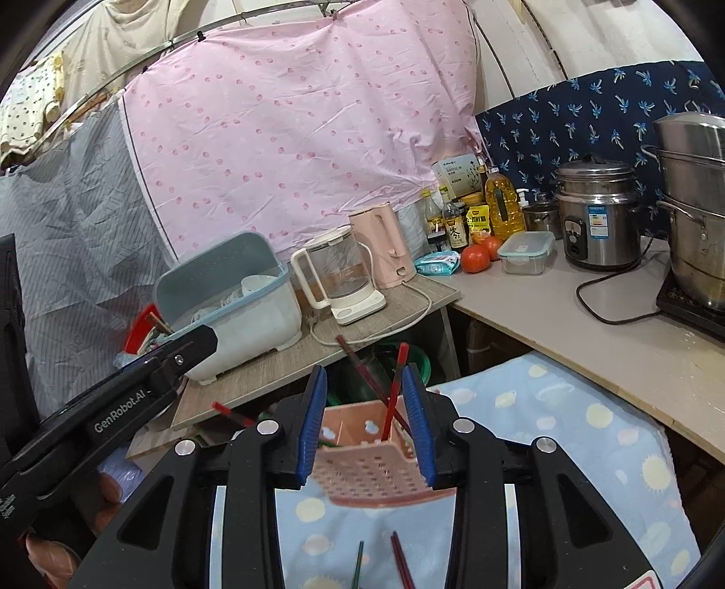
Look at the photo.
Relative to the camera, the spot at pixel <588, 432> sits at a depth of 266 mm.
Weighing the spot at pixel <401, 533> against the spot at pixel <546, 160> for camera distance, the nearer is the spot at pixel <401, 533>.
From the lens, the spot at pixel <508, 252> is about 659 mm away.
